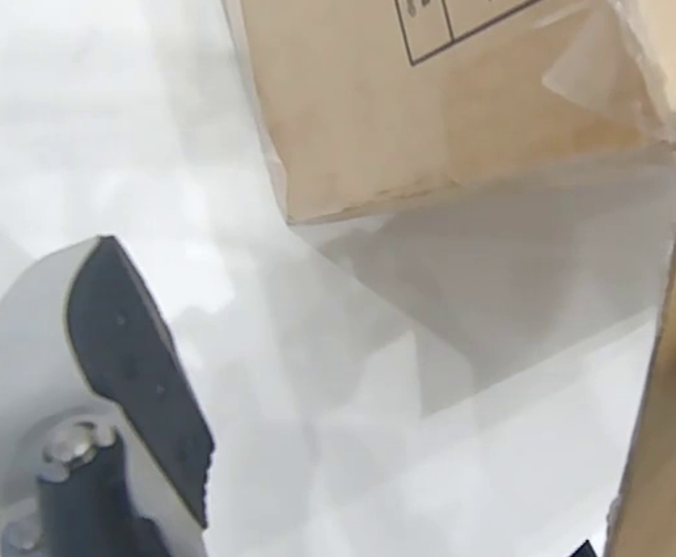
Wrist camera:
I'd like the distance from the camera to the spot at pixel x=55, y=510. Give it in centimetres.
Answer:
Approximately 7.8 cm.
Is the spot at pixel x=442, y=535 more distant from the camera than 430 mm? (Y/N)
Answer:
N
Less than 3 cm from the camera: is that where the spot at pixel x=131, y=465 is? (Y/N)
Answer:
N
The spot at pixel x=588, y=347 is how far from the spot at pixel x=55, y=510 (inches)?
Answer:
Estimated: 10.6 in.
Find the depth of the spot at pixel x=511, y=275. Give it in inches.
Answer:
10.9 in, roughly.
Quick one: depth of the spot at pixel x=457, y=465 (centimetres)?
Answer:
Estimated at 26.5 cm.
